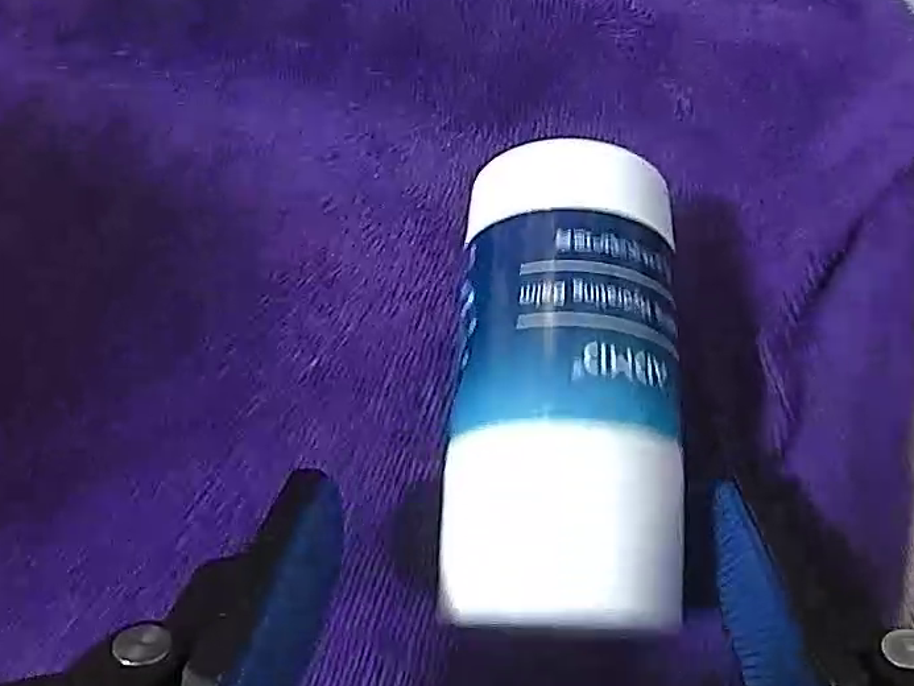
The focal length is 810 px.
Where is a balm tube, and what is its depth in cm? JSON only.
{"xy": [565, 476], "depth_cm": 10.5}
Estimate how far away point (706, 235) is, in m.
0.154
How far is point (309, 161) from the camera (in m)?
0.172
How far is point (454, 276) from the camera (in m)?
0.158
